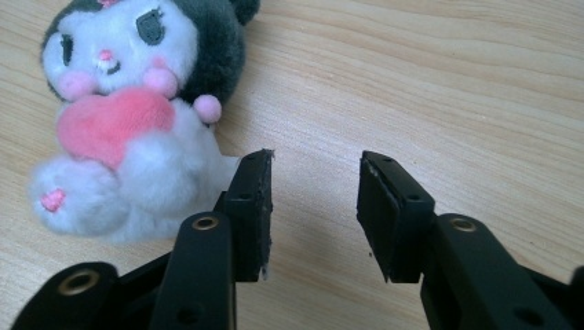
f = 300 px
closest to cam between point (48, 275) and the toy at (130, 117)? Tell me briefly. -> That's the toy at (130, 117).
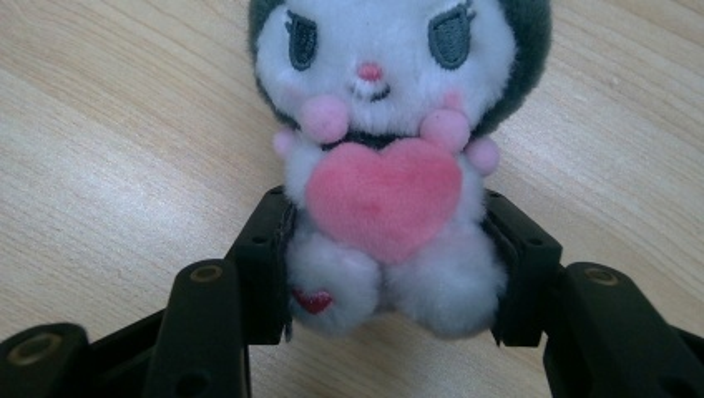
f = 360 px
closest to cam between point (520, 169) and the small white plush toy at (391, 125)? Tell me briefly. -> That's the small white plush toy at (391, 125).
